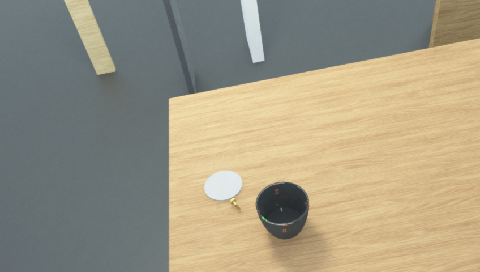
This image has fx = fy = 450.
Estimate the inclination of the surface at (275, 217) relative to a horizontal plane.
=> 0 degrees
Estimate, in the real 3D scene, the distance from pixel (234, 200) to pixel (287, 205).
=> 0.12 meters
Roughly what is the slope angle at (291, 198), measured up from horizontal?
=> 76 degrees
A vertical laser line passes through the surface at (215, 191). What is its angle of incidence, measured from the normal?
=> 0 degrees
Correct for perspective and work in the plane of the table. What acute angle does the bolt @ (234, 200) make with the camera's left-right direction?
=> 58 degrees
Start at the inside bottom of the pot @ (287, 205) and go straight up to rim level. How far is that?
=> 0.07 meters
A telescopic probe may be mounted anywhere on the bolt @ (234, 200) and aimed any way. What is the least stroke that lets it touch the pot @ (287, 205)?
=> 0.06 meters
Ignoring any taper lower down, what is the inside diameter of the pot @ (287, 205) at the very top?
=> 0.10 meters
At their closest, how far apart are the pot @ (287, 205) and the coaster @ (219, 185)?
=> 0.10 meters
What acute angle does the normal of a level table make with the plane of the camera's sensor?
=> 42 degrees
